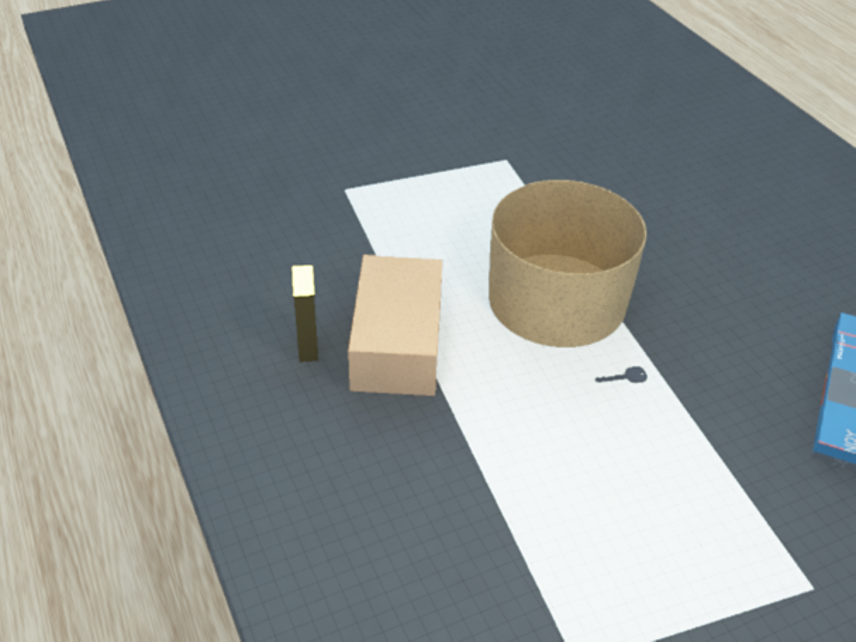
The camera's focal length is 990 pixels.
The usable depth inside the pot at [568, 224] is 10cm.
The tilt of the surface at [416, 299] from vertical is 90 degrees.
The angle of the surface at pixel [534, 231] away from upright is 3 degrees.
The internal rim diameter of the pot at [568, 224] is 15cm.
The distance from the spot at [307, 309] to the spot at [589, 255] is 35cm.
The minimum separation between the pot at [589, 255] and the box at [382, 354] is 5cm.
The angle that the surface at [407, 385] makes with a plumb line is 0 degrees.
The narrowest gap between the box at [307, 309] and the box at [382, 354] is 4cm.
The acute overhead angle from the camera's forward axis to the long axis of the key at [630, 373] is 77 degrees.
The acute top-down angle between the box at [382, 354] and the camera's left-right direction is 87 degrees.
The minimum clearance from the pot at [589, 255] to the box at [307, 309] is 19cm.
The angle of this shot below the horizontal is 43 degrees.
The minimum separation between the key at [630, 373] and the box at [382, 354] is 16cm.
